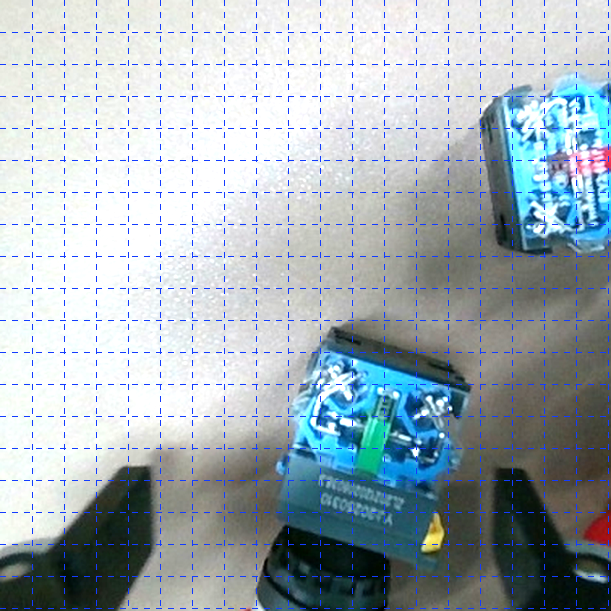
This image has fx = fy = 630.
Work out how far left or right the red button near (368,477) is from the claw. Probably 0.012m right.
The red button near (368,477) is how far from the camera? Maybe 0.131m.
